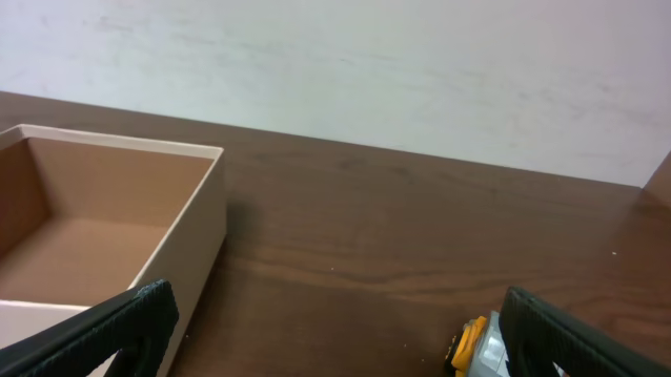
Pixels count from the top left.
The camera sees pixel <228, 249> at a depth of 35 centimeters.
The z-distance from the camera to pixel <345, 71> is 54 centimeters.
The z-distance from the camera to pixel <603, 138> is 58 centimeters.
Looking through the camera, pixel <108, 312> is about 7 centimeters away.
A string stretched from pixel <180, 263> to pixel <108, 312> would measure 17 centimeters.
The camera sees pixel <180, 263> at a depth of 23 centimeters.
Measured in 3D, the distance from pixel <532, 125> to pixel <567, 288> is 31 centimeters.
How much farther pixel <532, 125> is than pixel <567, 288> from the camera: 21 centimeters.
